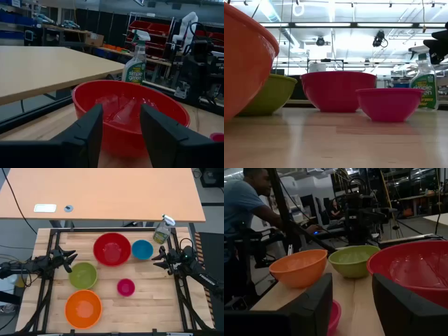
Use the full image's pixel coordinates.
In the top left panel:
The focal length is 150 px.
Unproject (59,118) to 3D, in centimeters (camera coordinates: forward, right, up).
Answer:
(40.4, -14.3, -9.4)

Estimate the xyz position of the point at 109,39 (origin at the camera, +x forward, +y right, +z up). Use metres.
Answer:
(4.624, -0.081, 1.372)

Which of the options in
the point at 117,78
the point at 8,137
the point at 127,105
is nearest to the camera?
the point at 8,137

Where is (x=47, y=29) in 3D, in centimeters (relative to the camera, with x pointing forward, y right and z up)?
(353.4, -151.0, 127.8)

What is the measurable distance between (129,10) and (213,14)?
2.367m

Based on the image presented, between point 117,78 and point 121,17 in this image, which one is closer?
point 117,78

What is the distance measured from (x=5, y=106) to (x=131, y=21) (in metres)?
4.514

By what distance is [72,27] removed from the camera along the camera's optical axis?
3.825 metres

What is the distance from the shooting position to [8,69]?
23.20 inches

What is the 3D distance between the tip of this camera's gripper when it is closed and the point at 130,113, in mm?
311

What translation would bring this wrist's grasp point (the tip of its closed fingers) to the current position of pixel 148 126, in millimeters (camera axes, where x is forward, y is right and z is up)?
(-20, 12, -5)

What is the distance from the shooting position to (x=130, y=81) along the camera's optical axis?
0.692 metres

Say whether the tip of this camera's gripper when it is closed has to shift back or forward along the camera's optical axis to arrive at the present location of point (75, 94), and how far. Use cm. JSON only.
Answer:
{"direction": "forward", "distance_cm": 20.7}

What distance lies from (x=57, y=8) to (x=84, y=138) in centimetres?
537.2

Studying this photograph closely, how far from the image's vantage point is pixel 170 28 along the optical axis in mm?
3863

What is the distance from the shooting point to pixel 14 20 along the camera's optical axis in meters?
3.519

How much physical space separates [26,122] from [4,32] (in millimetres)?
4050

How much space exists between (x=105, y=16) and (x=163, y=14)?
1752mm

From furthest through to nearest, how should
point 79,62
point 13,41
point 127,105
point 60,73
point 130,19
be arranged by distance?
1. point 130,19
2. point 13,41
3. point 79,62
4. point 60,73
5. point 127,105

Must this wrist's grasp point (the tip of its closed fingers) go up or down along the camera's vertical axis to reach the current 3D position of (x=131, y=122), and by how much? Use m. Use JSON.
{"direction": "down", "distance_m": 0.082}

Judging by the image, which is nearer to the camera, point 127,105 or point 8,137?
point 8,137

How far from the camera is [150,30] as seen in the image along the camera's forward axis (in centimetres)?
410.0

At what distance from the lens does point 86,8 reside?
479.9 cm

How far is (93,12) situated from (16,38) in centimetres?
230.9

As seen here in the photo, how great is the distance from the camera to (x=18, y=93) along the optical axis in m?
0.426

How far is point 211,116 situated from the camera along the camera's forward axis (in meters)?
0.597
